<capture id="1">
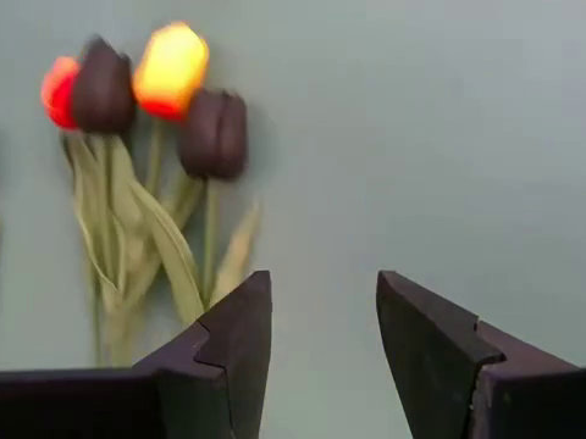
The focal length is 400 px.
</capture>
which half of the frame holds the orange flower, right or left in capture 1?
left
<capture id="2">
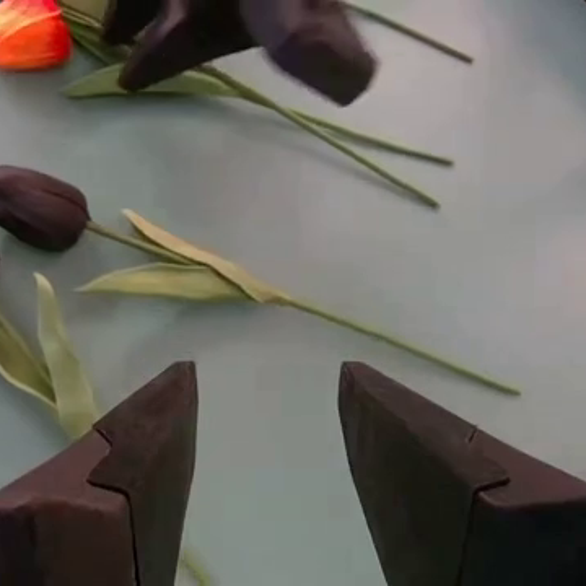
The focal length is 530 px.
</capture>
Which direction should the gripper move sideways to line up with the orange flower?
left
